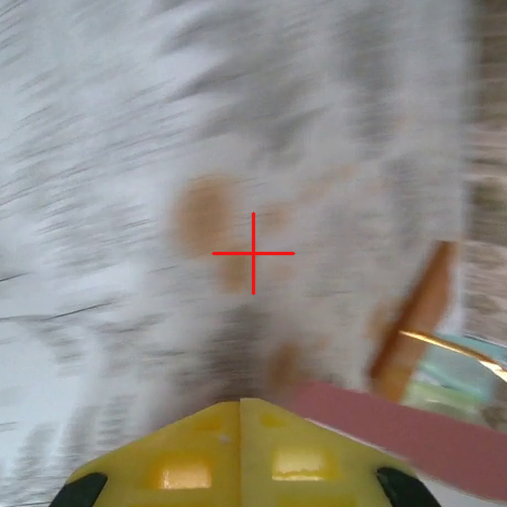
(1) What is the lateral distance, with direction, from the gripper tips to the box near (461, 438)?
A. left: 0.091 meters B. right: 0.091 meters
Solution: B
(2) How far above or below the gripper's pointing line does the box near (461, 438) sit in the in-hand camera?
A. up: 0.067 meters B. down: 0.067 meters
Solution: B
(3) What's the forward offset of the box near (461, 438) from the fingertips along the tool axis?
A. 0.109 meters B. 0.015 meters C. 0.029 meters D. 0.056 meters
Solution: D
